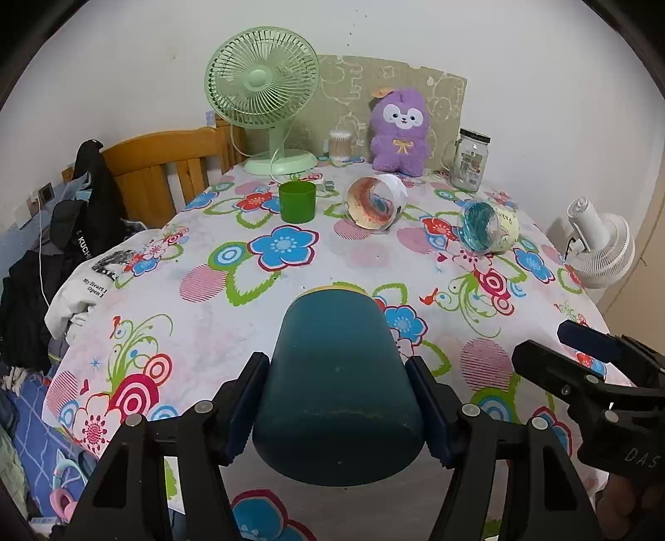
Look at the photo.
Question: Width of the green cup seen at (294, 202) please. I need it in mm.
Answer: 47

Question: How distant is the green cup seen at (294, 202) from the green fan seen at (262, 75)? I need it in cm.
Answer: 26.2

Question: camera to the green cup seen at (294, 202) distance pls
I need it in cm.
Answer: 31.6

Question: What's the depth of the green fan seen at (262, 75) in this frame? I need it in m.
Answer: 0.308

